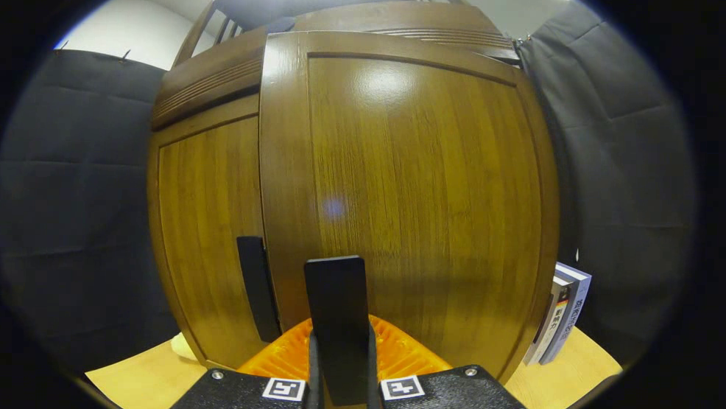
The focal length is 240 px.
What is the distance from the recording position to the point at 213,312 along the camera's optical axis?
17.1 cm

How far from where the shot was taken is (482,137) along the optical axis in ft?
0.476

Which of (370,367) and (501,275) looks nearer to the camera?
(370,367)

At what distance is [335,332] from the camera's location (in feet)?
0.337

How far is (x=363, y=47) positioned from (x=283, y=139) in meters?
0.100

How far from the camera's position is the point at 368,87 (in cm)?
13.9

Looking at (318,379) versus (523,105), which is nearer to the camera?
(318,379)

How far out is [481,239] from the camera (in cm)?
14.7

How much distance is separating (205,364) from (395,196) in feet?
1.083

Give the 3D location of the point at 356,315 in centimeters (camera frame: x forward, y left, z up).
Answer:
(10.8, 0.3, -6.3)

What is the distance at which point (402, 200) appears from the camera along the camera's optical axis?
14.3 centimetres

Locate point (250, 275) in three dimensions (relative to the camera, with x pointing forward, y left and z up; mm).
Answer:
(151, 81, -59)

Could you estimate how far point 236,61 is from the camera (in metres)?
0.148

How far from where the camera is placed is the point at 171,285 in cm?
17.7

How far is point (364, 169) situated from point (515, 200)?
4.46 inches

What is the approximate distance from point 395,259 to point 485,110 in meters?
0.137
